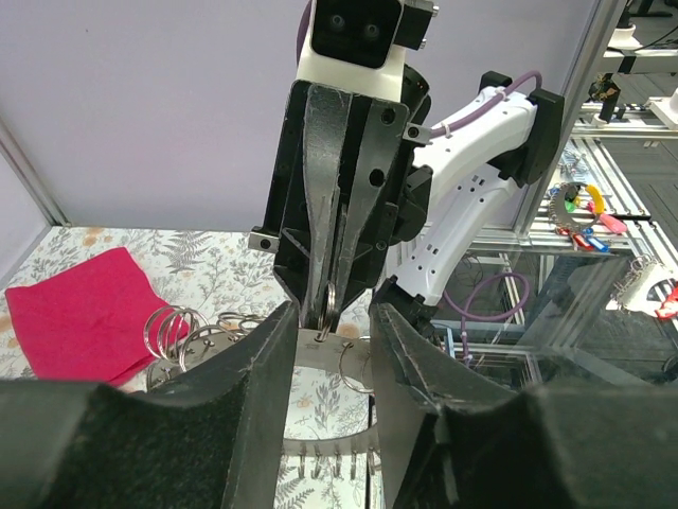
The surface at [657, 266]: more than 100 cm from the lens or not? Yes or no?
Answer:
No
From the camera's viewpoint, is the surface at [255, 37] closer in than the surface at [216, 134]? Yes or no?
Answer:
Yes
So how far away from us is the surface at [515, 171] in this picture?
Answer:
49.7 cm
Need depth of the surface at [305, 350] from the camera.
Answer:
15.7 cm
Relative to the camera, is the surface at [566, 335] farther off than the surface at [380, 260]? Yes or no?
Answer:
Yes
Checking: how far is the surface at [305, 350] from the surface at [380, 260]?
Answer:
9.1 cm
